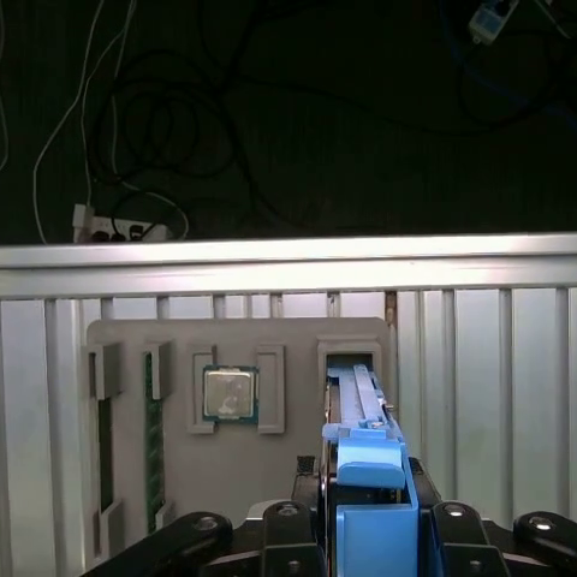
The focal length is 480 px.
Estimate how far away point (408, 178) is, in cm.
116.1
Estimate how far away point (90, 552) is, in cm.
30.7
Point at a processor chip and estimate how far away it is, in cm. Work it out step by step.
Location: (230, 385)
Opposite edges: (229, 420), (231, 367)
Size in the image = √((231 - 229)² + (420 - 367)²) = 53 px
Physical size ≈ 3.5 cm
Depth = focal length · physical size / size in the image = 480 · 3.5 / 53 = 31.7 cm
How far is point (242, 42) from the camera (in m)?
1.150
